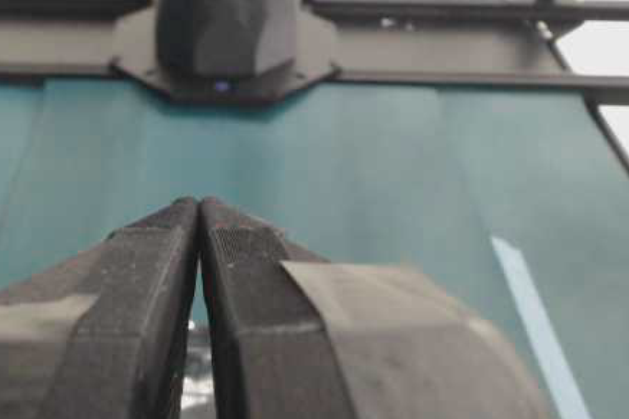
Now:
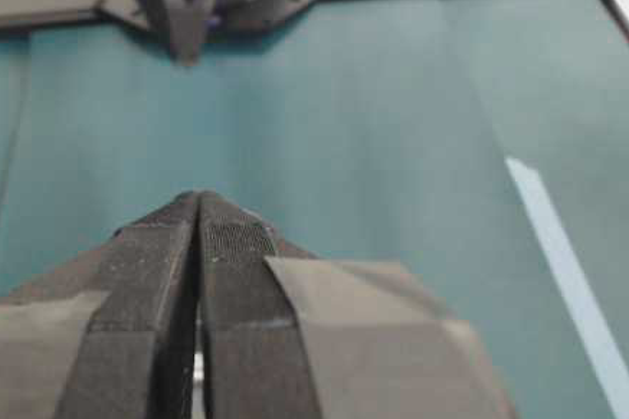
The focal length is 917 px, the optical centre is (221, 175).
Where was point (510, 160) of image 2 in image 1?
[494, 238]
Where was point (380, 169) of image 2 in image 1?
[370, 232]
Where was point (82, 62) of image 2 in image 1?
[93, 112]
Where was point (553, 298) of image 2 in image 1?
[528, 362]
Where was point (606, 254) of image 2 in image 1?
[581, 327]
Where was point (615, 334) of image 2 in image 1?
[586, 399]
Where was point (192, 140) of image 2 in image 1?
[192, 189]
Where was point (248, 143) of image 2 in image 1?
[245, 197]
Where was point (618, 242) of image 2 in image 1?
[593, 319]
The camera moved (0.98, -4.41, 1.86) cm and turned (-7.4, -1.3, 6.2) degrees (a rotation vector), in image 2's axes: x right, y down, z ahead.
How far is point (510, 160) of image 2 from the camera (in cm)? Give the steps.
Match in image 1: (494, 238)
Lens distortion: small
Without the rotation = (494, 238) rotated by (7.4, 1.3, -6.2) degrees = (516, 88)
Disparity in y = 88 - 160 = -72 px
Pixels from centre = 88 - 175 = -87 px
Depth = (focal length * move down - pixels from centre * move ahead) / disparity = (917 * (-4.41) - (-87) * 1.86) / (-72) = (-4043.97 - (-161.82)) / (-72) = -3882.15 / (-72) = 53.9 cm
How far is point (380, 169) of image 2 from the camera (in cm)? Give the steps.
Match in image 1: (370, 232)
Lens distortion: small
Without the rotation = (370, 232) rotated by (7.4, 1.3, -6.2) degrees = (391, 96)
Disparity in y = 96 - 169 = -73 px
Pixels from centre = 96 - 175 = -79 px
Depth = (focal length * move down - pixels from centre * move ahead) / disparity = (917 * (-4.41) - (-79) * 1.86) / (-73) = (-4043.97 - (-146.94)) / (-73) = -3897.03 / (-73) = 53.4 cm
